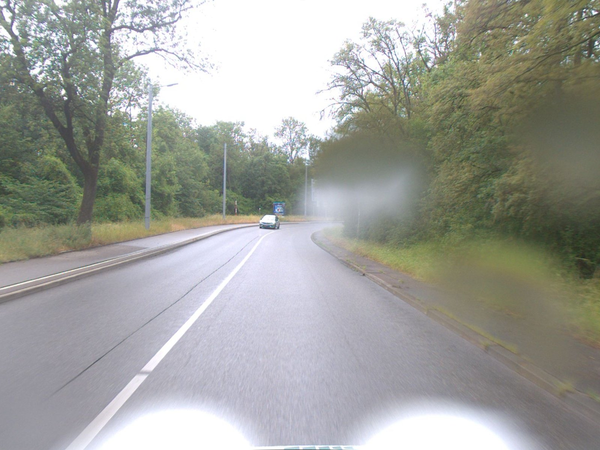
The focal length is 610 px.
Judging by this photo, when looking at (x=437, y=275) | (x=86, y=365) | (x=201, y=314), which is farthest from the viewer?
(x=437, y=275)

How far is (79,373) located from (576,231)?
14.5 meters

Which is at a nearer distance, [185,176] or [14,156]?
[14,156]

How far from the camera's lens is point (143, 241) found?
31.2 m

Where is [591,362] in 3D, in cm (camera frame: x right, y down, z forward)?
(312, 140, 650)

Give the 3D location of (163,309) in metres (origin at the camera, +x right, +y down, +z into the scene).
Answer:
(-2.39, 1.41, 10.61)

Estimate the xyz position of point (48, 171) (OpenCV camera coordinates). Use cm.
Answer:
(-1516, -310, 3647)

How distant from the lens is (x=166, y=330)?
27.8ft

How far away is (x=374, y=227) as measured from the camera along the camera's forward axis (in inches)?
1403

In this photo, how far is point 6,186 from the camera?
36.0m

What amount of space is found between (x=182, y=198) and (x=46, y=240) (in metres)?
43.7

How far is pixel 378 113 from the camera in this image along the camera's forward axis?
34801mm

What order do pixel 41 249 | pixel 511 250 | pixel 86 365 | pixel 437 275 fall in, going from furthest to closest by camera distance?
pixel 41 249 → pixel 511 250 → pixel 437 275 → pixel 86 365

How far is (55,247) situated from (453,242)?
44.4 feet

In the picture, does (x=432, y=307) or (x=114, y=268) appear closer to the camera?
(x=432, y=307)

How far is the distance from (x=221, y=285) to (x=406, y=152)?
1736cm

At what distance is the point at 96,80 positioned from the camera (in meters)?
23.4

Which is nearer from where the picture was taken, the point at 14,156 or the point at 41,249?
the point at 41,249

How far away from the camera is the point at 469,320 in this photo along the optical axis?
9031 mm

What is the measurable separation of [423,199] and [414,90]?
1216 cm

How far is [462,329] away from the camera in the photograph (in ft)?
28.3

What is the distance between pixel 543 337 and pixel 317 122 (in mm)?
31230

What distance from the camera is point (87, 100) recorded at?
79.2ft
